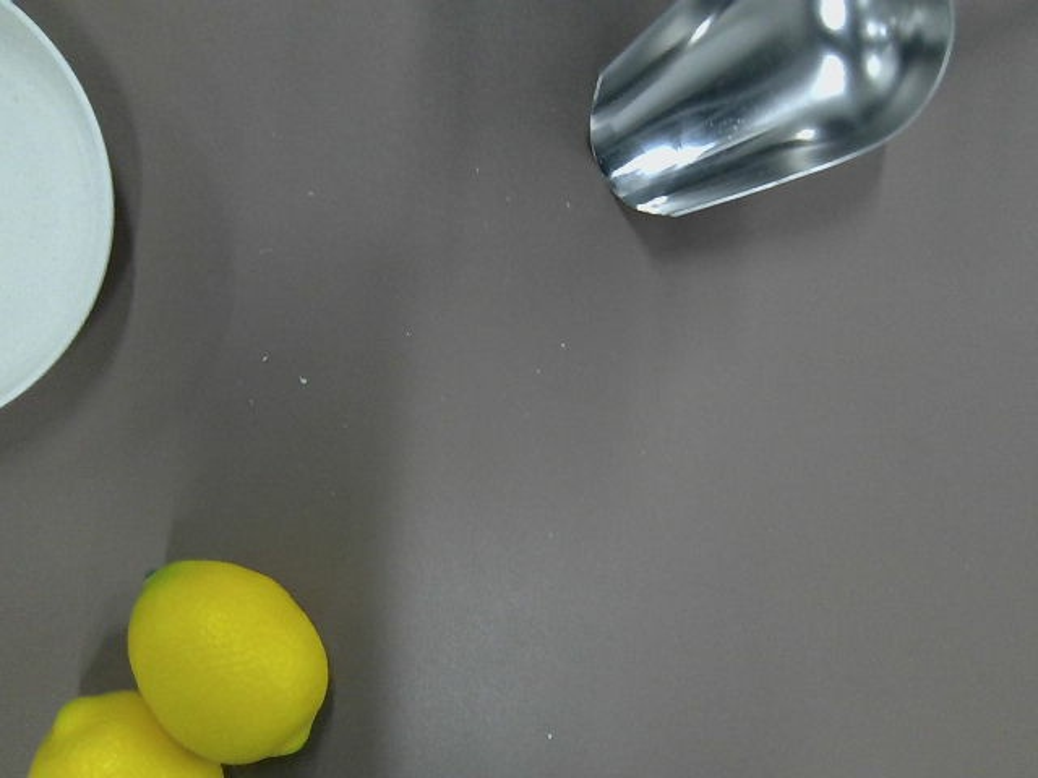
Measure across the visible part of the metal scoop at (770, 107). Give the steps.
Actual span ~ 13.4 cm
Endpoints: (592, 107), (922, 107)
Span in pixels = 922 - 592 = 330 px
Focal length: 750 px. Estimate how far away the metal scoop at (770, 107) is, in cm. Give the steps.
Distance from the camera = focal length * actual span / span in pixels = 750 * 13.4 / 330 = 30.5 cm
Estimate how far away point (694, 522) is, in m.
0.350
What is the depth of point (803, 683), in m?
0.355
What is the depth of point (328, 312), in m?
0.339
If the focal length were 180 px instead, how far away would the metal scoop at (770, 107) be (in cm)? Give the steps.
Distance from the camera = focal length * actual span / span in pixels = 180 * 13.4 / 330 = 7.3 cm
